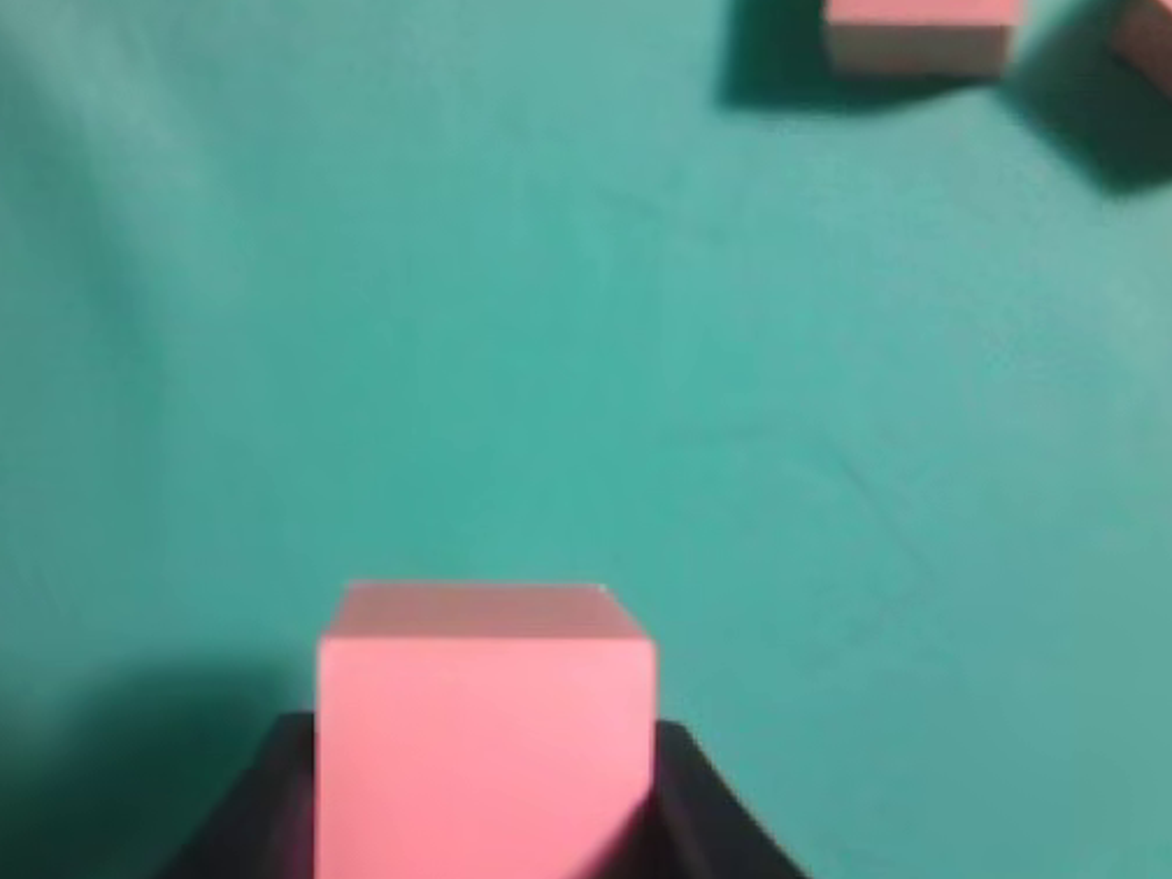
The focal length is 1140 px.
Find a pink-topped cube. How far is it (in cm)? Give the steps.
Position in the image: (487, 712)
Edges: (316, 775), (651, 779)
Size in pixels = √((651 − 316)² + (779 − 775)²) = 335 px
Real size ≈ 2.9 cm
Depth = focal length × real size ÷ size in pixels = 1140 × 2.9 ÷ 335 = 9.9 cm
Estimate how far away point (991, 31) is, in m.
0.18
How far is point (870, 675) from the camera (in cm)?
21.9
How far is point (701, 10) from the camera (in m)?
0.23
